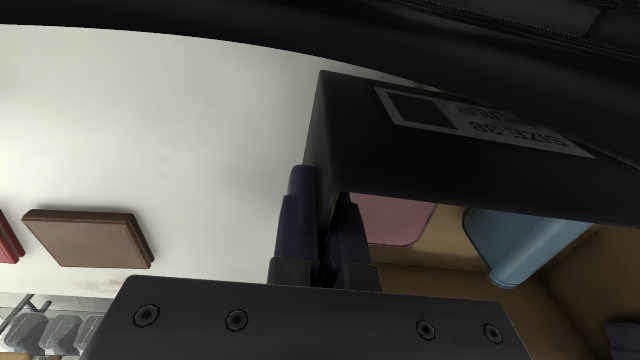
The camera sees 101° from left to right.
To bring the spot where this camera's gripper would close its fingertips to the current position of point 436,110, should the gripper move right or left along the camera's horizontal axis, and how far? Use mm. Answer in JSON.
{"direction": "right", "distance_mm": 68}

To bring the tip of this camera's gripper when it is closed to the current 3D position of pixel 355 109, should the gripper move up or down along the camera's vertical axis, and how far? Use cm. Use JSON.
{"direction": "up", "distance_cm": 4.2}

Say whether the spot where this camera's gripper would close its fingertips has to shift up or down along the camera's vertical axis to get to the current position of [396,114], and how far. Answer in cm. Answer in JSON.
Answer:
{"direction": "up", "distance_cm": 4.0}

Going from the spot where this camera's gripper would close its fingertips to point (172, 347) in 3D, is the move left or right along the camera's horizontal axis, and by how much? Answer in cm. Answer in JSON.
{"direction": "left", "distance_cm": 2.4}

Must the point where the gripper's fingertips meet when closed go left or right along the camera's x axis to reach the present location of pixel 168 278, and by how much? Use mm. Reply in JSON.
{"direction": "left", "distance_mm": 31}

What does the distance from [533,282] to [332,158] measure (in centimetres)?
35.9

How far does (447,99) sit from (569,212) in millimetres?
101

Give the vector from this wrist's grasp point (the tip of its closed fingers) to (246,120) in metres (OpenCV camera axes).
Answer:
(-0.064, -0.063, 0.111)

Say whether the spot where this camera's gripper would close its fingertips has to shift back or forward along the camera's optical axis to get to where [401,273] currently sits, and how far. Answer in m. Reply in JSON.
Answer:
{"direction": "forward", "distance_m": 0.156}

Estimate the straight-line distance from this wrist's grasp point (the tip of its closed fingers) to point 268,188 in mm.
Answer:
171

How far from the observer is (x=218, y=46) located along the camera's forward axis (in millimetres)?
204

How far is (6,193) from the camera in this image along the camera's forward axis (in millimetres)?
285

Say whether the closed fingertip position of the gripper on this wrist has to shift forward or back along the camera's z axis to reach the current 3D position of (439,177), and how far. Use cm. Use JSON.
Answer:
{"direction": "back", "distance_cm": 4.0}

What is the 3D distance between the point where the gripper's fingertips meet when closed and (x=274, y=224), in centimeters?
21.1

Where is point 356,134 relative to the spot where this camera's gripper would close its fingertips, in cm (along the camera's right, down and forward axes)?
(1.8, -2.6, -2.6)

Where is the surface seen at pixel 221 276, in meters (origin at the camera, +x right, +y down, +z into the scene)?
(-0.147, 0.144, 0.396)

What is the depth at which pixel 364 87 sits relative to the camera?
0.507ft

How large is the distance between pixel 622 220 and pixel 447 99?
0.339 feet

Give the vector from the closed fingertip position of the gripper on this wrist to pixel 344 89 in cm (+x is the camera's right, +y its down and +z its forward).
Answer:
(1.7, -5.8, 1.4)

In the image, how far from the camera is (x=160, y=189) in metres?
0.289
